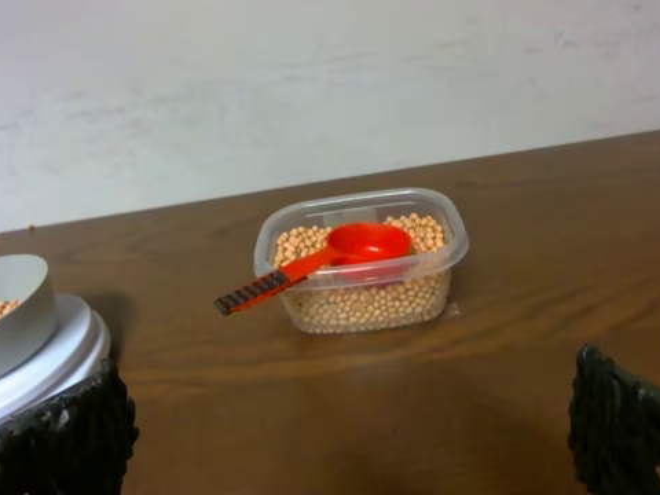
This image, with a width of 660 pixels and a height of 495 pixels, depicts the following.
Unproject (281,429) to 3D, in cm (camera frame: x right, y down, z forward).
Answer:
(-3.1, 11.7, 28.8)

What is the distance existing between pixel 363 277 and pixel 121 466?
222mm

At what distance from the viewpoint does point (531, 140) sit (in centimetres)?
59.8

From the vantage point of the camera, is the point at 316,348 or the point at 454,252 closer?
the point at 454,252

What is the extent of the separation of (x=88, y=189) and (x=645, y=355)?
64.4cm

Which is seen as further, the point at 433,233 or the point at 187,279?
the point at 187,279

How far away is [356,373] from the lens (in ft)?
1.042

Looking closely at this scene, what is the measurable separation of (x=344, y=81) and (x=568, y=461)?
461 millimetres

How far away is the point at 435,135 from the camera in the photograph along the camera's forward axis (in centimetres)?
59.0

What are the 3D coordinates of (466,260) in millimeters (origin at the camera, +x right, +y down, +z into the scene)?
(127, 12, 411)

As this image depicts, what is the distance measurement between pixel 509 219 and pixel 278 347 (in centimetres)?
27.4

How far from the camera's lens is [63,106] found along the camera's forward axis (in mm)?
553

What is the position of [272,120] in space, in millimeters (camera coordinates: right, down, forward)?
(-73, -163, 572)

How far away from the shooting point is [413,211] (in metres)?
0.387

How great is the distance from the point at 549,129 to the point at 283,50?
363mm

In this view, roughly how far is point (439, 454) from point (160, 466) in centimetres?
17.2

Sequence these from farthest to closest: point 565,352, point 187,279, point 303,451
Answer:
point 187,279 > point 565,352 > point 303,451

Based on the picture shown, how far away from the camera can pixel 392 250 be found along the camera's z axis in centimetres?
33.3

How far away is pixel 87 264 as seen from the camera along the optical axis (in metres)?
0.525

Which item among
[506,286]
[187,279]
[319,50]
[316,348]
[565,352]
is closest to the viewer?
[565,352]

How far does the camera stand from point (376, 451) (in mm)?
264

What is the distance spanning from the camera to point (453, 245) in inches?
12.16

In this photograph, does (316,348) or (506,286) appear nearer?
(316,348)
